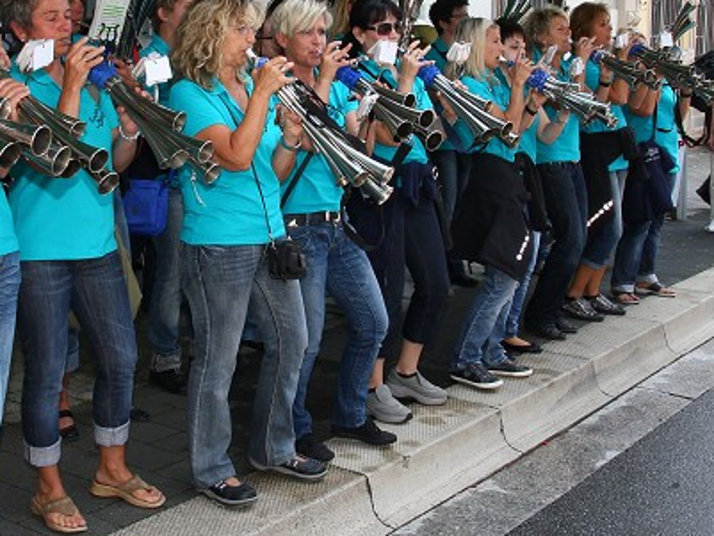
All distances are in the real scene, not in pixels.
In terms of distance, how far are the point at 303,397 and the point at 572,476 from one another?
1.31m

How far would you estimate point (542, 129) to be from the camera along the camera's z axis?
6468 mm

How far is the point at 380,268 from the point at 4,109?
2.31 meters

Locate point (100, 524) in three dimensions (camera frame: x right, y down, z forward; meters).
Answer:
(-0.88, 0.88, 4.12)

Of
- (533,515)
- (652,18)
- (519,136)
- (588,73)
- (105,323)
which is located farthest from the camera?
(652,18)

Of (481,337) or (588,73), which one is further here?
(588,73)

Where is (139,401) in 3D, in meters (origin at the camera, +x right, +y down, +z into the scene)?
(-1.02, 0.62, 5.57)

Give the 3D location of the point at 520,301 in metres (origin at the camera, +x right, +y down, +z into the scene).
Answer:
(0.89, 0.18, 6.64)

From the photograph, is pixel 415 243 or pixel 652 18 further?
pixel 652 18

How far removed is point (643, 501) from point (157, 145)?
2.55m

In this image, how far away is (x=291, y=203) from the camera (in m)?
4.51

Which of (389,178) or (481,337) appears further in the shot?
(481,337)

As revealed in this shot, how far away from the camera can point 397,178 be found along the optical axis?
512 cm

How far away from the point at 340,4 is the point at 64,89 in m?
3.06

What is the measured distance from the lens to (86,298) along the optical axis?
393 centimetres

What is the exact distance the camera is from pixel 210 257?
4.09 m

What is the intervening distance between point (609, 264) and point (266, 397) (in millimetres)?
4019

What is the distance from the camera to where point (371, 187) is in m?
4.38

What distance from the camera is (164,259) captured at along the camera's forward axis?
19.0 ft

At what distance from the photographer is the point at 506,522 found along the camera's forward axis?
4785 mm

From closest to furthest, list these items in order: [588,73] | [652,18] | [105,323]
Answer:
1. [105,323]
2. [588,73]
3. [652,18]

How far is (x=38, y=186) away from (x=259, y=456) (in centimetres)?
139

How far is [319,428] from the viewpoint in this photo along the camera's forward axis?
5.24 metres
